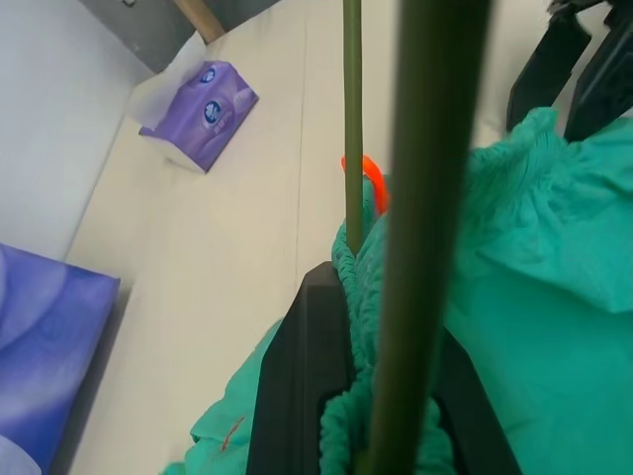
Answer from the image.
**Depth to the spot at pixel <432, 365>, please.**
The depth at the spot at pixel <432, 365> is 6.3 centimetres.

**Q: distance between the spot at pixel <316, 125> and the spot at pixel <596, 77>?**
The actual distance between the spot at pixel <316, 125> and the spot at pixel <596, 77> is close to 25.9 centimetres.

**What's the depth of the spot at pixel <596, 77> in this frame?**
The distance from the camera to the spot at pixel <596, 77> comes out to 16.4 centimetres.

